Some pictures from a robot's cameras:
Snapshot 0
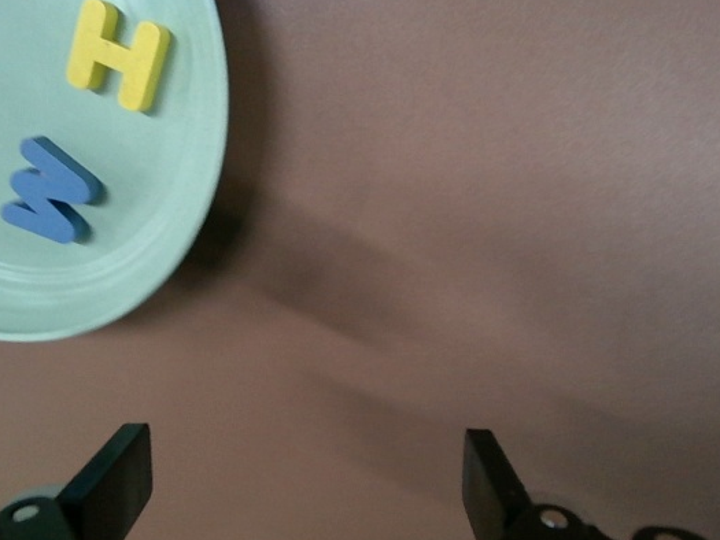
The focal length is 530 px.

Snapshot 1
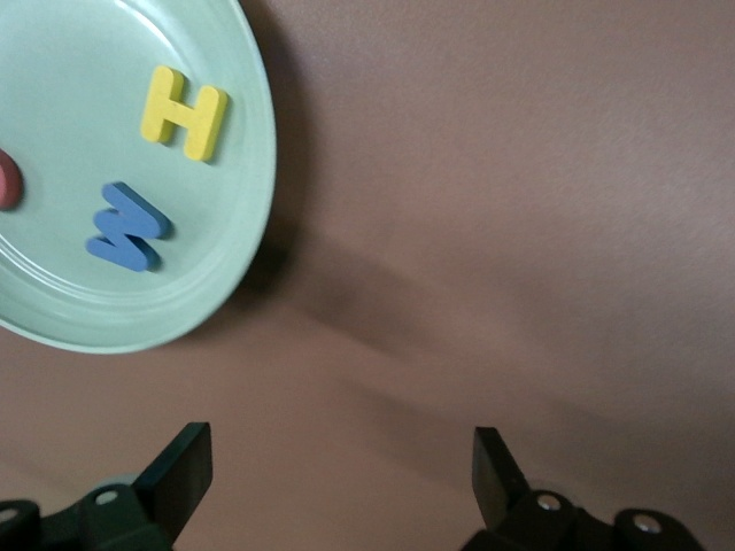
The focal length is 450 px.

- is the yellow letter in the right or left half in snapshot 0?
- Left
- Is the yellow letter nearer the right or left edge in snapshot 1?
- Left
